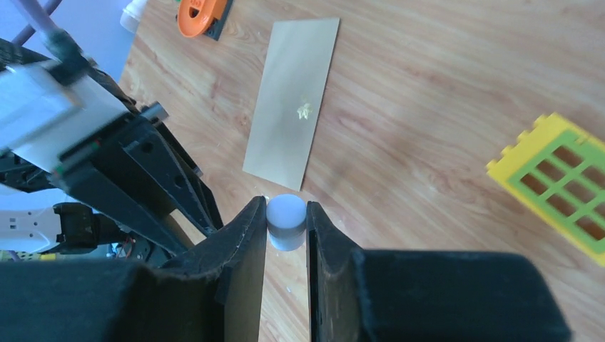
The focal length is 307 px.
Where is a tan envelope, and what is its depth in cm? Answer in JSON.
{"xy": [292, 135], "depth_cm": 40.6}
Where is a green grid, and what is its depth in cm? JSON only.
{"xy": [564, 185], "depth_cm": 22.2}
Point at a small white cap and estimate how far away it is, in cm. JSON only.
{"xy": [286, 221], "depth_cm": 14.0}
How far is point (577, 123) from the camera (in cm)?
24.5
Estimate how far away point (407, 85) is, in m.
0.33
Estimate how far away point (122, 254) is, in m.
0.65
